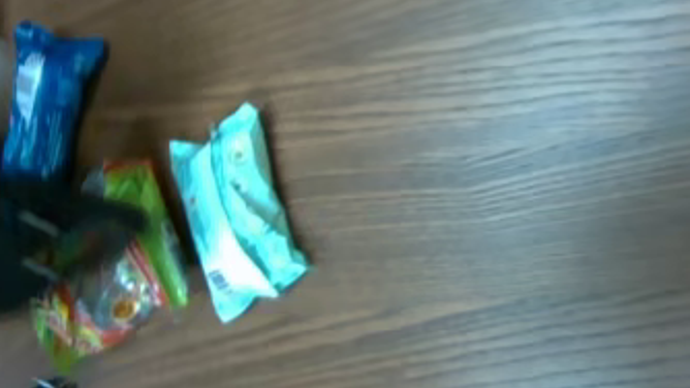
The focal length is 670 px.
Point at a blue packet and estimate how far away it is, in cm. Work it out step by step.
Position in the image: (251, 259)
Edge pixels: (212, 136), (265, 297)
Size in pixels = √((265 - 212)² + (297 - 136)²) = 169 px
Physical size ≈ 10.9 cm
Depth = focal length × physical size / size in pixels = 670 × 10.9 / 169 = 43.2 cm
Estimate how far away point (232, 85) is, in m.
0.461
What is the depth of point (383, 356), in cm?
44.0
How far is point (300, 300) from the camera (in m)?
0.457
